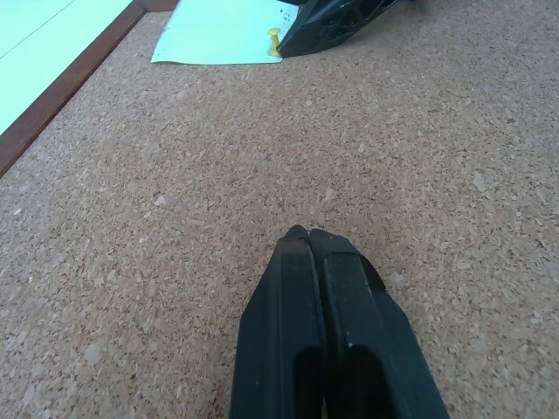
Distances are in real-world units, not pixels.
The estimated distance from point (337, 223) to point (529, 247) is 0.055 metres.
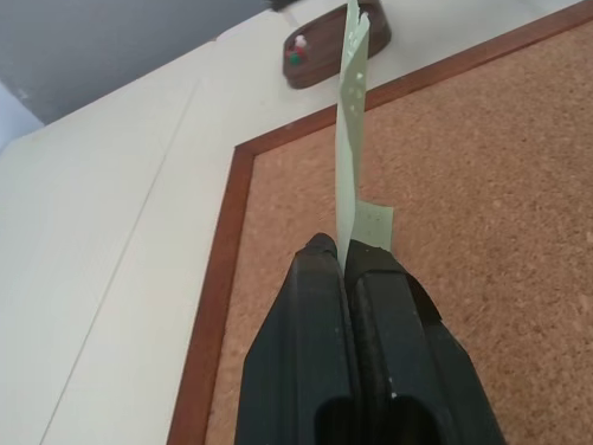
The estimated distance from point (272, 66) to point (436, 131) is 0.232 metres.
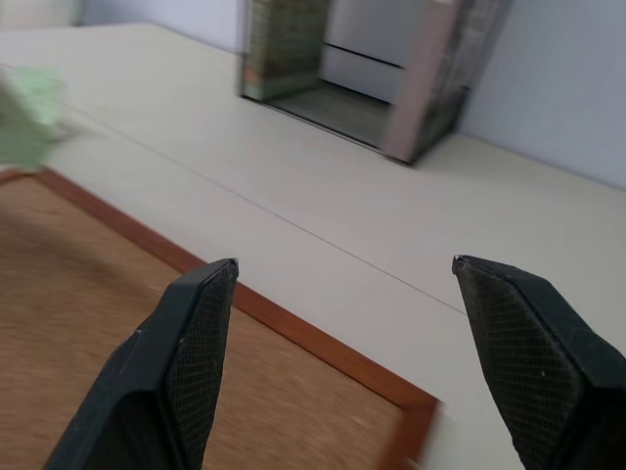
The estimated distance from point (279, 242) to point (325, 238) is 0.042 metres.
